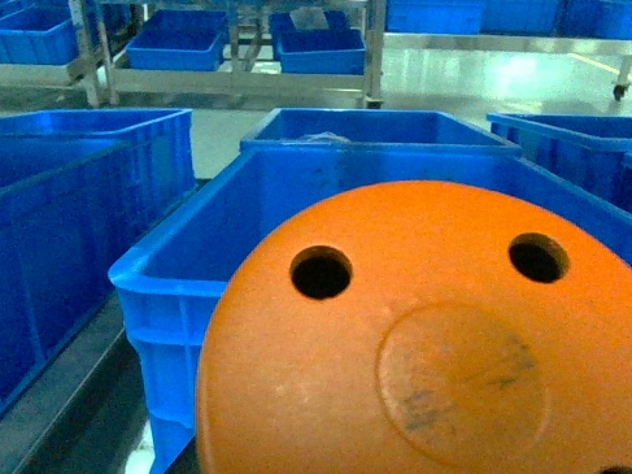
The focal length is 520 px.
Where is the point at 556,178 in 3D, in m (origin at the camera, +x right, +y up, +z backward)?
(0.238, 0.058, -0.525)

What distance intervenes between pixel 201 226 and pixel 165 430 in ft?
0.509

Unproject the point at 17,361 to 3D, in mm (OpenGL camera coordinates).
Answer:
(-244, -102, -417)

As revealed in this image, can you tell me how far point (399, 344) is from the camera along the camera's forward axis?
71 mm

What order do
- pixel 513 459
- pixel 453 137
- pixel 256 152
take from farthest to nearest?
pixel 453 137
pixel 256 152
pixel 513 459

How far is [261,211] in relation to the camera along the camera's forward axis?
0.651 meters

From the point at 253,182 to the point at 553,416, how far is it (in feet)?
1.835

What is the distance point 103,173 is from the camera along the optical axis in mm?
590

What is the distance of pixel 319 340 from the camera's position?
0.072 metres

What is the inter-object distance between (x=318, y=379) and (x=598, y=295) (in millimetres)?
43

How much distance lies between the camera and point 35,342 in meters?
0.439

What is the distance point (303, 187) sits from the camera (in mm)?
651

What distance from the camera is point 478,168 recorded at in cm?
64.4

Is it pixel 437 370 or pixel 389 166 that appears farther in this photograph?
pixel 389 166

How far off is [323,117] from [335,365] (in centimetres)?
103.4

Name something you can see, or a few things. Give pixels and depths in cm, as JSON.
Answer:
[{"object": "round orange cap", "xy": [460, 386], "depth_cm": 6.7}]

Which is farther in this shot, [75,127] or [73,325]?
[75,127]

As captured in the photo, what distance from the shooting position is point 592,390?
0.067 m
